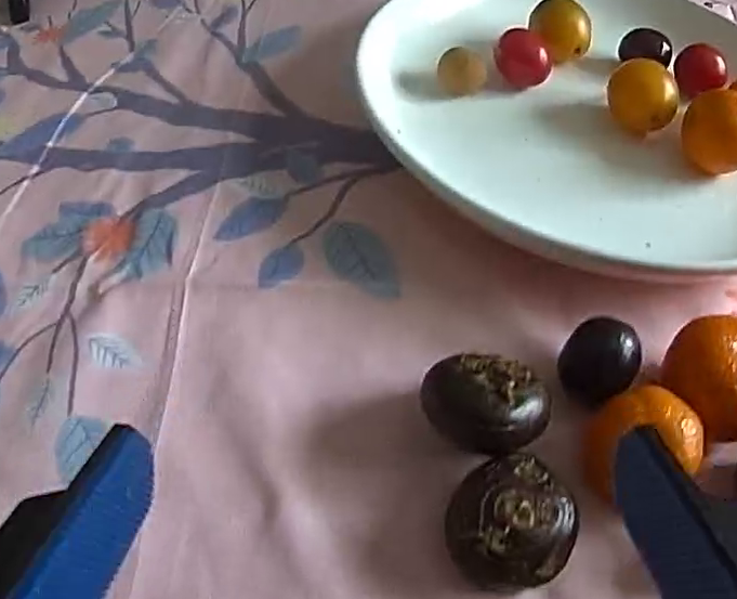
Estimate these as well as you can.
### Order pixel (688,236) and pixel (471,481) by distance to the camera: which is closest? Tell me briefly.
In the depth comparison of pixel (688,236) and pixel (471,481), the closer one is pixel (471,481).

### Order pixel (272,299) and pixel (511,150) by distance to the camera: which is closest? Tell me briefly.
In the depth comparison of pixel (272,299) and pixel (511,150), the closer one is pixel (272,299).

### Order pixel (581,331) and pixel (305,192) by distance to the camera: which is closest? Tell me briefly.
In the depth comparison of pixel (581,331) and pixel (305,192), the closer one is pixel (581,331).

### Range to pixel (349,152) in millimetres? Roughly is fine. Tell me briefly.
Along the camera's viewing axis, pixel (349,152) is 301mm out.

### Now find how far pixel (272,299) is from pixel (349,152). (Unit: millimetres) Roughly is fine. Tell me briefly.
The distance of pixel (349,152) from pixel (272,299) is about 89mm.

